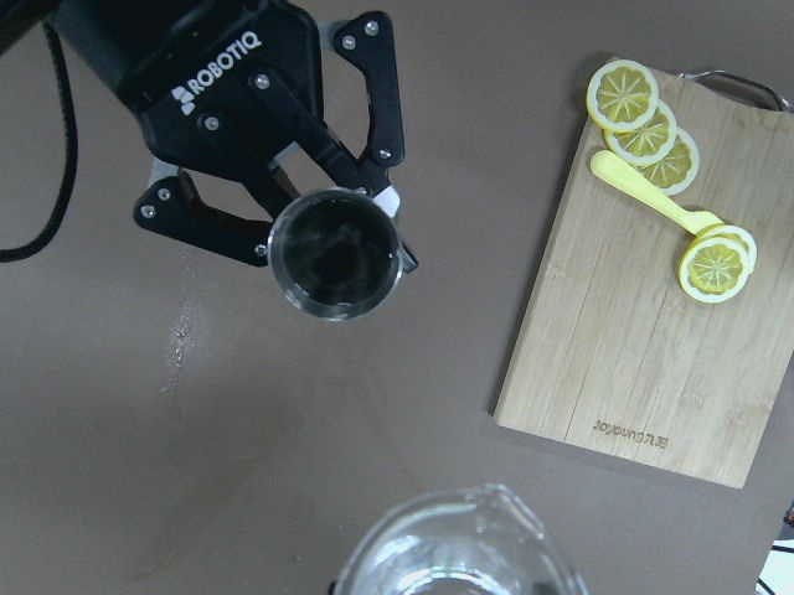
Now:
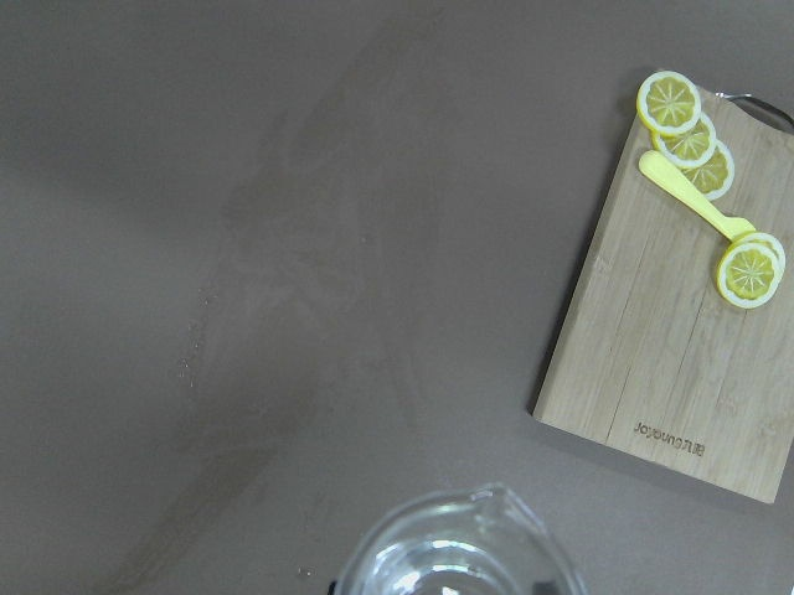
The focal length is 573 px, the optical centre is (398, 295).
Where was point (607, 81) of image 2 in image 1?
[558, 74]
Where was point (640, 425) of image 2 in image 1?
[600, 423]
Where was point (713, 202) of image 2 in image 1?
[674, 197]
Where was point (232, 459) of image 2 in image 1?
[220, 469]
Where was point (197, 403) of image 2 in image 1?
[184, 423]
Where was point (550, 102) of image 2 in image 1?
[496, 105]
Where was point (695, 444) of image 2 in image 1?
[658, 437]
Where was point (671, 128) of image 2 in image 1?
[624, 124]
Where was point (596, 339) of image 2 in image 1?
[551, 344]
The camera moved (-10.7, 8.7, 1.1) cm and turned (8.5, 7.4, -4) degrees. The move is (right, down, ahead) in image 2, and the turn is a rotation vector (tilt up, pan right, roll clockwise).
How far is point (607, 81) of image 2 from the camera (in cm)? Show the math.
In image 1: (558, 74)
Lens distortion: small
Without the rotation = (558, 74) rotated by (-8.5, -7.4, 4) degrees = (487, 180)
Parallax in x = 487 - 607 = -120 px
Pixels from centre = 487 - 398 = 89 px
Depth = (focal length · move right - pixels from centre · move ahead) / parallax = (573 · (-10.7) - 89 · 1.1) / (-120) = (-6131.1 - 97.9) / (-120) = -6229 / (-120) = 51.9 cm
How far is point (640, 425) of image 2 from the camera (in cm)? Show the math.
In image 1: (600, 423)
Lens distortion: small
Without the rotation = (600, 423) rotated by (-8.5, -7.4, 4) degrees = (515, 521)
Parallax in x = 515 - 640 = -125 px
Pixels from centre = 515 - 398 = 117 px
Depth = (focal length · move right - pixels from centre · move ahead) / parallax = (573 · (-10.7) - 117 · 1.1) / (-125) = (-6131.1 - 128.7) / (-125) = -6259.8 / (-125) = 50.1 cm
